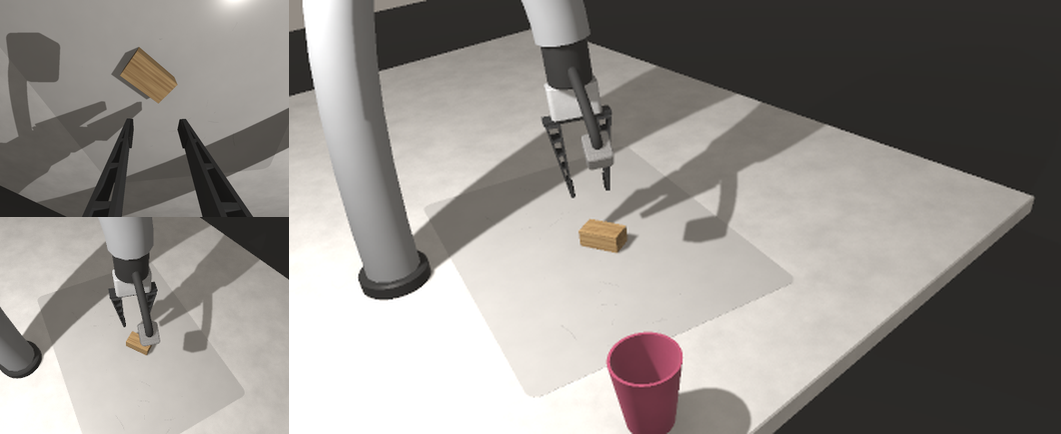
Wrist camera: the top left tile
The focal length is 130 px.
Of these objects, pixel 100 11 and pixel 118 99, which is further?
pixel 118 99

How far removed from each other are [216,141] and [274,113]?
94 mm

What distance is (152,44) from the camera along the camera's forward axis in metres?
0.150

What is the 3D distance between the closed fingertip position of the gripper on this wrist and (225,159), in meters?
0.225

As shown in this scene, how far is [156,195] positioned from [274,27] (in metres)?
0.419

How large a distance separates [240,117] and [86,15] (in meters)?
0.250

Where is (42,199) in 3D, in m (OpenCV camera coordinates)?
(-0.327, 0.291, 0.414)

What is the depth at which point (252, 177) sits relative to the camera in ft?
0.964

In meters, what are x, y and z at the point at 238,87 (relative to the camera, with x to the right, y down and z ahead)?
(0.128, -0.029, 0.174)

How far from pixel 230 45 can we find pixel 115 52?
0.133 metres

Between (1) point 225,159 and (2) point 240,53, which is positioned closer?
(2) point 240,53

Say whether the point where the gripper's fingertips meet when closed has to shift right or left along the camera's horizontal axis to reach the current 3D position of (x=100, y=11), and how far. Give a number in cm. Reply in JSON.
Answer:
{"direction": "left", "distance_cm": 5.7}

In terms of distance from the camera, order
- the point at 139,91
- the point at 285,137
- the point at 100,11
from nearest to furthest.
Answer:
the point at 100,11 < the point at 139,91 < the point at 285,137

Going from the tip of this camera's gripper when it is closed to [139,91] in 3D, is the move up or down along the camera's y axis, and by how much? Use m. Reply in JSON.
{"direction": "up", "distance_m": 0.039}

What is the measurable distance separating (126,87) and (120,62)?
0.110ft

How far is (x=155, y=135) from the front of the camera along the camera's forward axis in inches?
9.11

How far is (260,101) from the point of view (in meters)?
0.186

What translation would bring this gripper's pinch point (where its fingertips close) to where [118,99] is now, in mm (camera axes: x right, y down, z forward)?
(-50, -28, 71)

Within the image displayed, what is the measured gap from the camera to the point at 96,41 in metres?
0.151

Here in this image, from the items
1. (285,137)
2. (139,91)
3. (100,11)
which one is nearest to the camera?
(100,11)

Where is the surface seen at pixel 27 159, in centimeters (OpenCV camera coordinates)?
(-26.6, 11.4, 29.1)

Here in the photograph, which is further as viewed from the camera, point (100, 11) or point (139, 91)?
point (139, 91)

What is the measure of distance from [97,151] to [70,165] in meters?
0.093

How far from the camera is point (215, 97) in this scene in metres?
0.185

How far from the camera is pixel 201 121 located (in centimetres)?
21.0

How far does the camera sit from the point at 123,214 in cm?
46.2

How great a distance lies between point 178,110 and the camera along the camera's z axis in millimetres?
200
